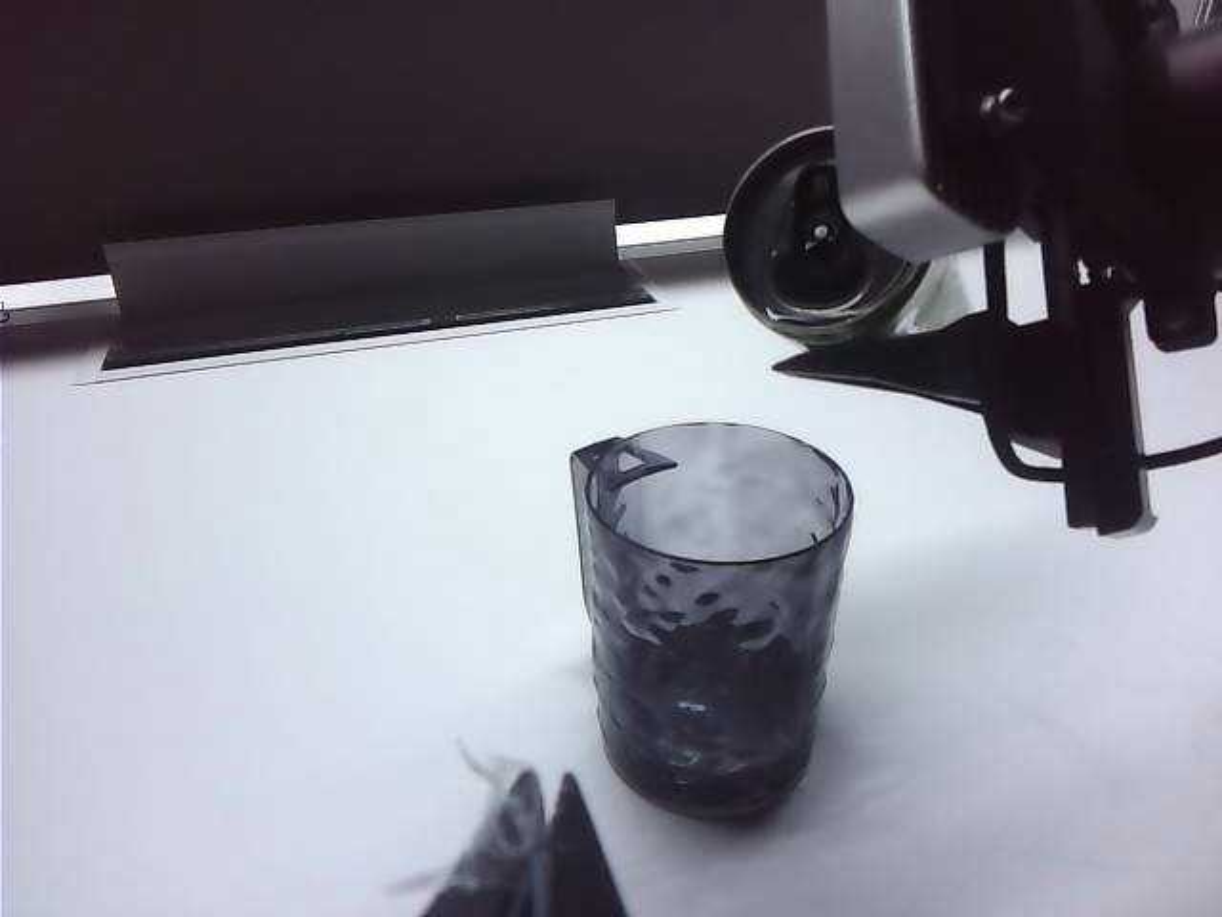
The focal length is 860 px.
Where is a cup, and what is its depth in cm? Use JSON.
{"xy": [711, 524], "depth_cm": 29.7}
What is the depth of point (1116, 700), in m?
0.306
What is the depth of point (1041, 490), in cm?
42.2
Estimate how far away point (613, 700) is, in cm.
26.4
